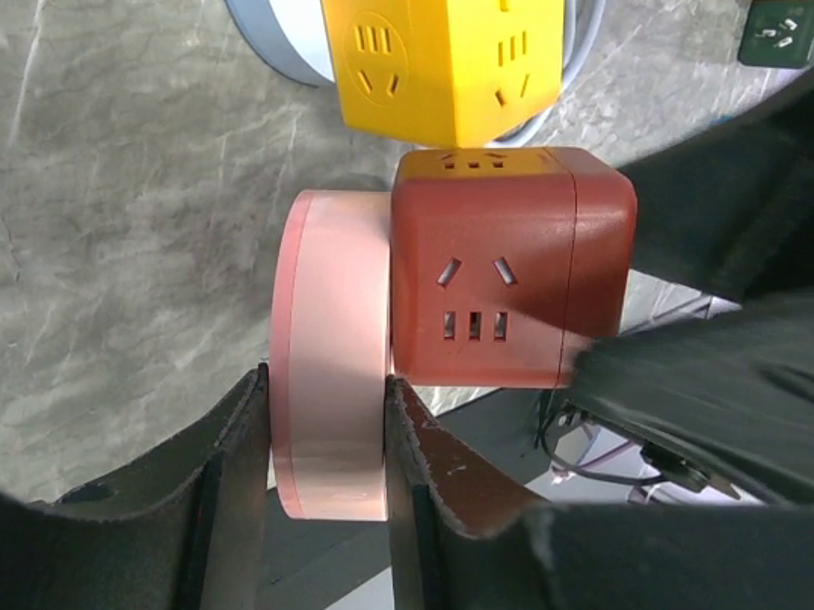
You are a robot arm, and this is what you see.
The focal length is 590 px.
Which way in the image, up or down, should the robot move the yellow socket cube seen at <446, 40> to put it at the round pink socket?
down
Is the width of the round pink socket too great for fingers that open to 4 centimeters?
no
